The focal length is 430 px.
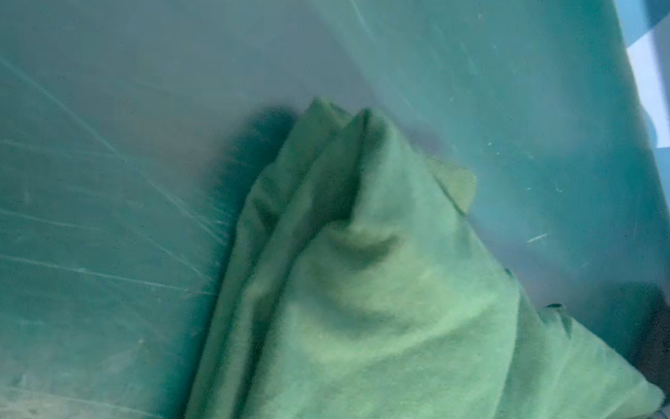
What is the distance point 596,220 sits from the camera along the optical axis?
0.350 metres

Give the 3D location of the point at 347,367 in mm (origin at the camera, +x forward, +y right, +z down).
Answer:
(127, 3, 44)

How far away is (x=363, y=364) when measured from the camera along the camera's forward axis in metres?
0.131

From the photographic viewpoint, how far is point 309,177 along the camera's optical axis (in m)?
0.124

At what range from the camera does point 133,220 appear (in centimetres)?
10.1

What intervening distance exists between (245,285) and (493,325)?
0.310ft

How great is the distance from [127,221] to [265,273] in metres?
0.040

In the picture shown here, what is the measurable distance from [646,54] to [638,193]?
113 millimetres

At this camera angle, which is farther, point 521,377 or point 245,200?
point 521,377

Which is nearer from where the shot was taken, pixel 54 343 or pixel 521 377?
pixel 54 343

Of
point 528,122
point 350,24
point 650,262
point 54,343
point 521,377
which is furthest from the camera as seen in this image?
point 650,262

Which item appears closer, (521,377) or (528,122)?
(521,377)

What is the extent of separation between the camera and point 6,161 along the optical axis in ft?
0.261

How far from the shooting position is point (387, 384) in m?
0.137

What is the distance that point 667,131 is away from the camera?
398mm

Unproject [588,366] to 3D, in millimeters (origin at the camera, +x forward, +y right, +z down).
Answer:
(261, 132, 81)

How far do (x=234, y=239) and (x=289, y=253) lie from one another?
0.057 ft

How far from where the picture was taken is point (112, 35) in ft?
0.312

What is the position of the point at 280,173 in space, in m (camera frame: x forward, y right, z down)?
(0.128, -0.017, -0.009)

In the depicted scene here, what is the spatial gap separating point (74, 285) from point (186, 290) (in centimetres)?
3.1

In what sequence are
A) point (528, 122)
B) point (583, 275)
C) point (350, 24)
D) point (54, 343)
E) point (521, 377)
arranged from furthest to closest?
point (583, 275), point (528, 122), point (521, 377), point (350, 24), point (54, 343)

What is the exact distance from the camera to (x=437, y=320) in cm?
14.4

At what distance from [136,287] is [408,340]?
0.084 metres
